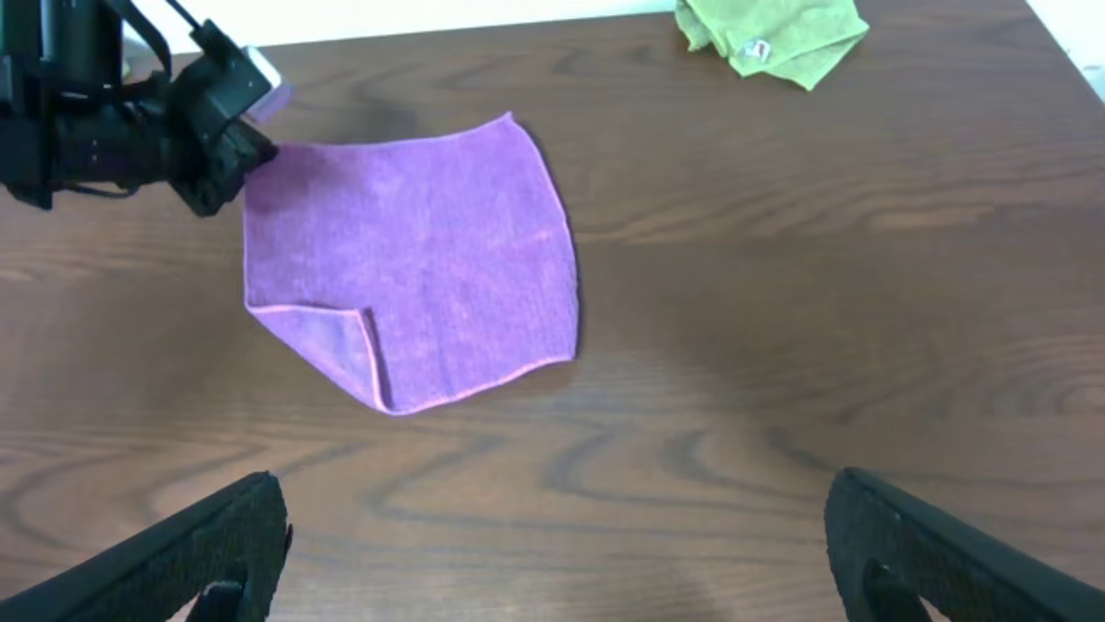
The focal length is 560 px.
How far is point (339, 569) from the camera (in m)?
0.40
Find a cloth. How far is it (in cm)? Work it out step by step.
Position in the image: (411, 287)
Edge pixels: (246, 293), (573, 248)
Size in pixels = √((573 − 246)² + (293 − 248)²) = 330 px
Real size ≈ 31.1 cm
Depth = focal length × real size / size in pixels = 560 × 31.1 / 330 = 52.8 cm
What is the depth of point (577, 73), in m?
0.65
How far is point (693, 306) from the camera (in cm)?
48.7
